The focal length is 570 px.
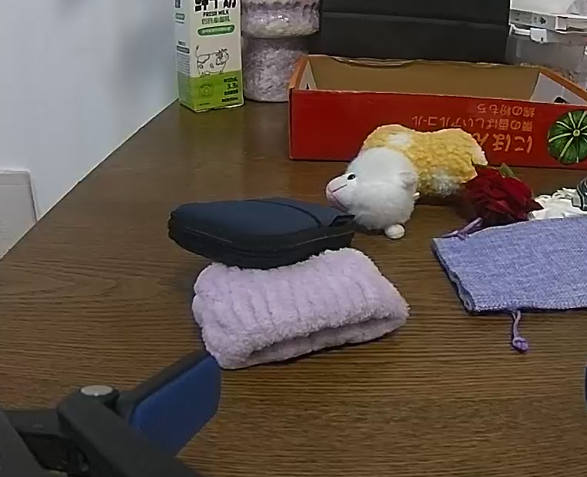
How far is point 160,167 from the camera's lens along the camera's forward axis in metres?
0.56

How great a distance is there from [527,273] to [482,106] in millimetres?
232

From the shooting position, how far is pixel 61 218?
456 mm

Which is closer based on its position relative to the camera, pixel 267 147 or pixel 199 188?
pixel 199 188

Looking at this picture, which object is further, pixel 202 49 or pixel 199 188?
pixel 202 49

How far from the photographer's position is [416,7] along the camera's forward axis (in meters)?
0.71

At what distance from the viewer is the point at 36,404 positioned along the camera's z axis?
260 mm

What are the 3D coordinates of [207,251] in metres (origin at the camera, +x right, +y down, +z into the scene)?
(-0.045, 0.007, 0.294)

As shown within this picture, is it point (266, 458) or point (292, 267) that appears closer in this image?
point (266, 458)

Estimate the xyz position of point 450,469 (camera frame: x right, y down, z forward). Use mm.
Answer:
(62, 98, 220)

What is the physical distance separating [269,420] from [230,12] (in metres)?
0.59

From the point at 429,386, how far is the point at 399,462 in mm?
52

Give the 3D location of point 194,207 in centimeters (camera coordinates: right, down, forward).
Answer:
(-5.4, -1.7, 30.9)

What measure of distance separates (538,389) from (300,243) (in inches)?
5.68

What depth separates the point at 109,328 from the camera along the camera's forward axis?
31.8 centimetres

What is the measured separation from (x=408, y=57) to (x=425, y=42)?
0.100 ft

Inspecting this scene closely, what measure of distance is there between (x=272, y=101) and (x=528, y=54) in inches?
14.31

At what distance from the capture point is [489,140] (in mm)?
532

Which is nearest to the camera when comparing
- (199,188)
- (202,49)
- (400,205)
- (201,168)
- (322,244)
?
(322,244)

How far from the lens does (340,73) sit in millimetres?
731

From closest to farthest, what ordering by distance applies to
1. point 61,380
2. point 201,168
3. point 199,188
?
point 61,380
point 199,188
point 201,168

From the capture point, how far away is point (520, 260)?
0.35 m

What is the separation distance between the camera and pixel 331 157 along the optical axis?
555mm
